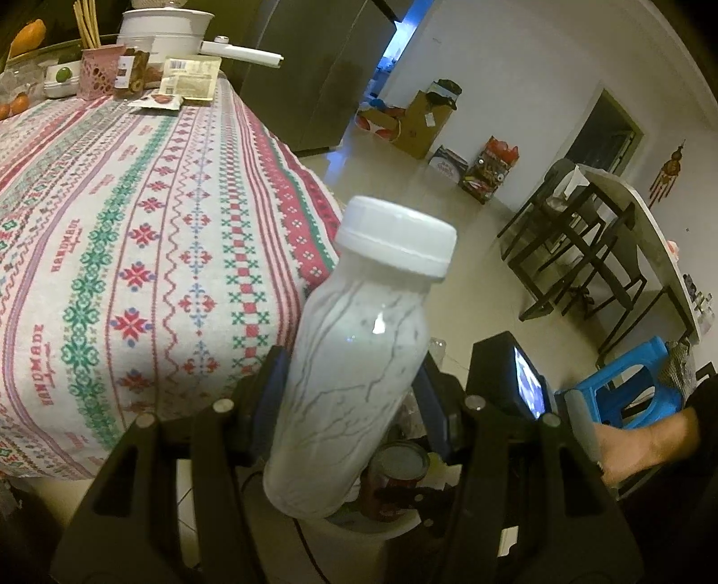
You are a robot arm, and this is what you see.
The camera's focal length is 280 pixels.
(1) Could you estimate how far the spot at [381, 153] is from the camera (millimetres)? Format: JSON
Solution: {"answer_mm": 1846}
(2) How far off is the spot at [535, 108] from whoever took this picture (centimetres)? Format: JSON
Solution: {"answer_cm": 173.5}
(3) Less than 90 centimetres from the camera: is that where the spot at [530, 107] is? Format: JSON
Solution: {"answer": false}
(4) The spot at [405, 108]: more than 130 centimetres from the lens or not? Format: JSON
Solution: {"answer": true}
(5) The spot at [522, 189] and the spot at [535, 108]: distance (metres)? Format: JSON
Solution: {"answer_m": 0.850}
